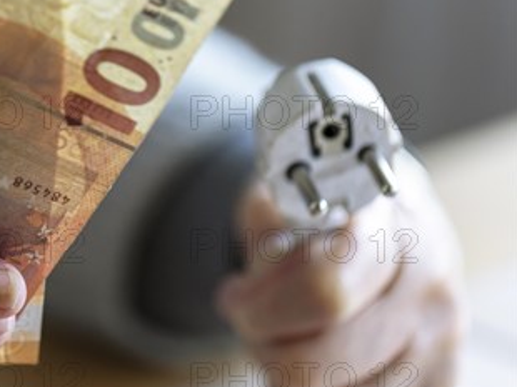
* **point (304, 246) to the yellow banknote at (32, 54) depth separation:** 156 millimeters.
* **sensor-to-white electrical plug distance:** 461 millimeters.
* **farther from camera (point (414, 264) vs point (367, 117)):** Point (414, 264).
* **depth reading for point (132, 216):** 652 millimeters.
